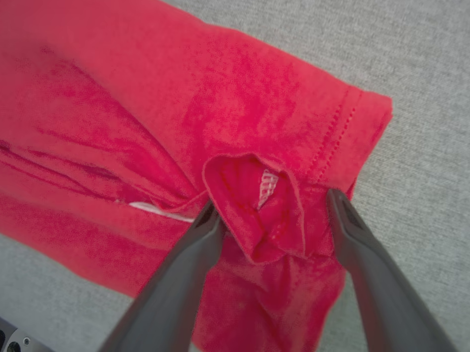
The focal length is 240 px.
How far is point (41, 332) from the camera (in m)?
0.125
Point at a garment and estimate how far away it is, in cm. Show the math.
Position in the image: (129, 109)
Endpoints: (87, 278), (201, 21)
Size in the image = √((201 − 87)² + (278 − 21)²) = 281 px
True size ≈ 13.0 cm
Distance from the camera = focal length × true size ÷ size in the image = 240 × 13.0 ÷ 281 = 11.1 cm
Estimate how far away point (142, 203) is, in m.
0.109
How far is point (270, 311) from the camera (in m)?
0.101
